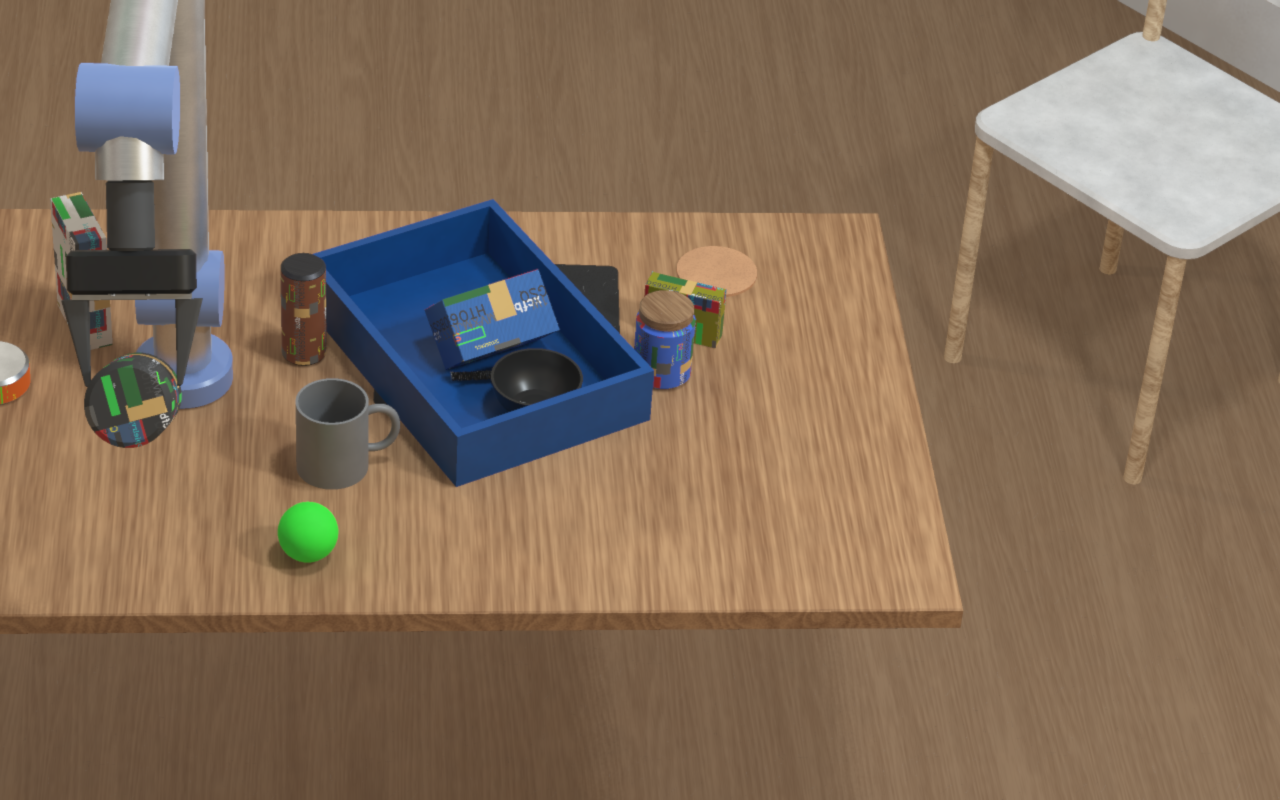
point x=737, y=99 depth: 5.72 m
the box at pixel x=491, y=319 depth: 3.81 m
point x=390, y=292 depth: 3.95 m
